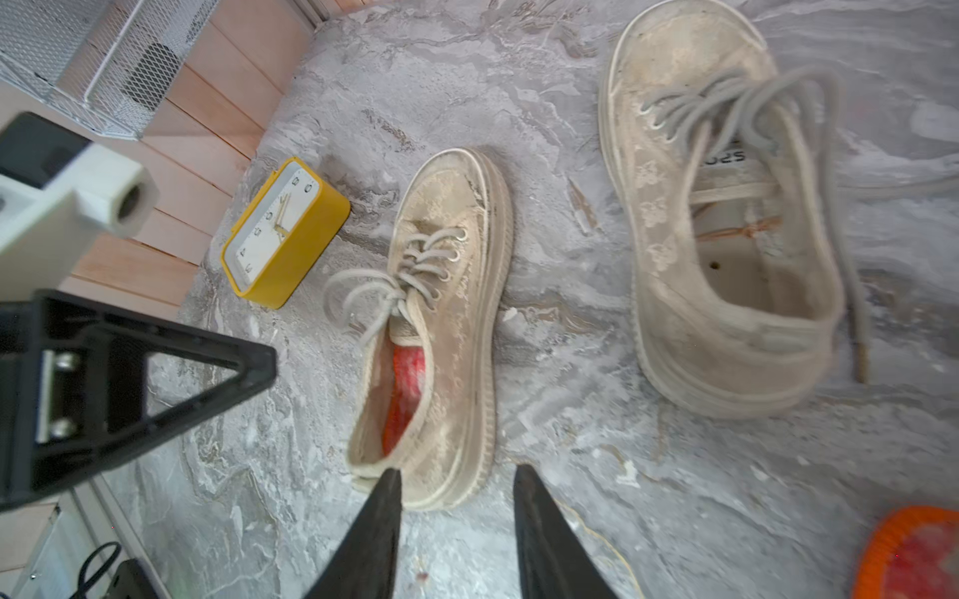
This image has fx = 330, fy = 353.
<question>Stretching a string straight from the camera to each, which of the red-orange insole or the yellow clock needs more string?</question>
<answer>the yellow clock</answer>
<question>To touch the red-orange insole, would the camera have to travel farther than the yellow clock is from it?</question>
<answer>no</answer>
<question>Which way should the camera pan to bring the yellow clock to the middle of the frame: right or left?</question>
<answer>left</answer>
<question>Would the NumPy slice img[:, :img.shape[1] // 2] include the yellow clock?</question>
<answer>yes</answer>
